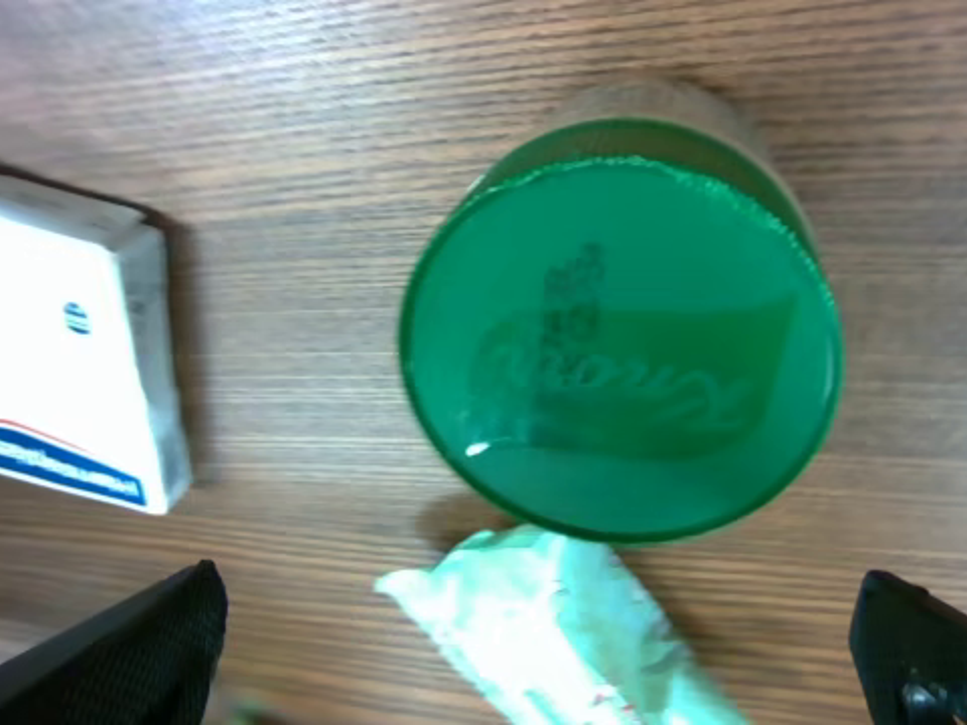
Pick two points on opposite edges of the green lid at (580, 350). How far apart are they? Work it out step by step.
Physical size ≈ 6.2 cm
Edges: (418, 412), (815, 261)
Size in the image = sqrt((815 - 418)^2 + (412 - 261)^2) = 425 px
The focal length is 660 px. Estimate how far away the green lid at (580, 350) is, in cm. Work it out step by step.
Depth = focal length * physical size / size in the image = 660 * 6.2 / 425 = 9.6 cm
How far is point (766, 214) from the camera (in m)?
0.08
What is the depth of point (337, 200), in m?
0.18
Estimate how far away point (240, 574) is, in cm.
27.0
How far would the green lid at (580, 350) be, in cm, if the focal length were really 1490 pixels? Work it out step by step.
Depth = focal length * physical size / size in the image = 1490 * 6.2 / 425 = 21.7 cm
